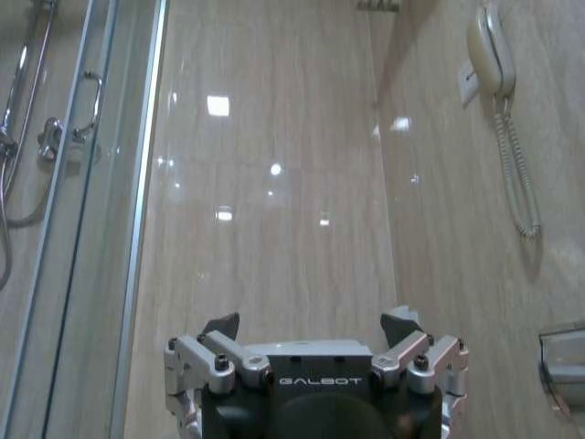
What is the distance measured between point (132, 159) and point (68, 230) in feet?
1.264

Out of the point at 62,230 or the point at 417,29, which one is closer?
the point at 62,230

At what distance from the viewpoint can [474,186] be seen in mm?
738

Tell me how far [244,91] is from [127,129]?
48.4cm

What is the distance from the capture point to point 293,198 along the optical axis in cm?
118.2

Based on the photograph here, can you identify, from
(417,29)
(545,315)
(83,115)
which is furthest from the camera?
(417,29)

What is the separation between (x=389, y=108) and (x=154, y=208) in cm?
96.4

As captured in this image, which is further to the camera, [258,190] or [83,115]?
[258,190]

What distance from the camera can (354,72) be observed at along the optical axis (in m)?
1.356

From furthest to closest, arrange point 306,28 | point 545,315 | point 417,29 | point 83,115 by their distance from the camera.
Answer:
point 306,28 → point 417,29 → point 83,115 → point 545,315

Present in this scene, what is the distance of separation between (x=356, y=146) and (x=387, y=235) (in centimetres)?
31.0

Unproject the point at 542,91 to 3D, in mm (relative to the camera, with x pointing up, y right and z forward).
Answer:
(192, 480, 574)

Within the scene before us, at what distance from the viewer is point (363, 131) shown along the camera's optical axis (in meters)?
1.280

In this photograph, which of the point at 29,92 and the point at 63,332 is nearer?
the point at 63,332

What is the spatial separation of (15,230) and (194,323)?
0.672m

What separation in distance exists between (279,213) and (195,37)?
73.7cm

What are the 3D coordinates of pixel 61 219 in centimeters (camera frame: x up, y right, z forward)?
(0.8, -56.2, 70.4)

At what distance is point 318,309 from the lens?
3.589ft

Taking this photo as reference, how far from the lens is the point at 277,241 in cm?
113.9

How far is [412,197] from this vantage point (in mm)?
1018

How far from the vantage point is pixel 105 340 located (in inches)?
33.38

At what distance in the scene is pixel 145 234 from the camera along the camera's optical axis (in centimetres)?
108.8

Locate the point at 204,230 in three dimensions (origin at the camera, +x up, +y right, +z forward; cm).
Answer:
(-2.1, -34.8, 112.6)
